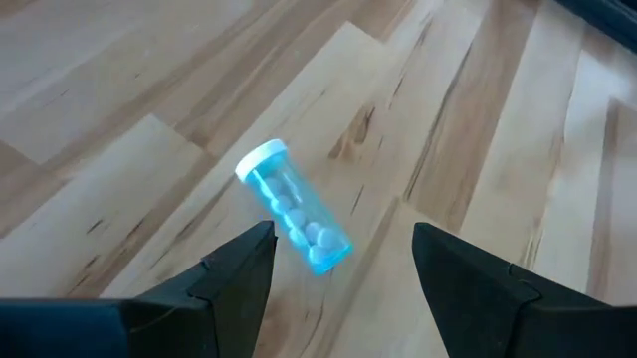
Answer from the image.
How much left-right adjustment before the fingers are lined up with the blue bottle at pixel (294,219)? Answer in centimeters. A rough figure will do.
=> 2 cm to the left
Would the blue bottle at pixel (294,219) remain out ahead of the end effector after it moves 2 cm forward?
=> yep
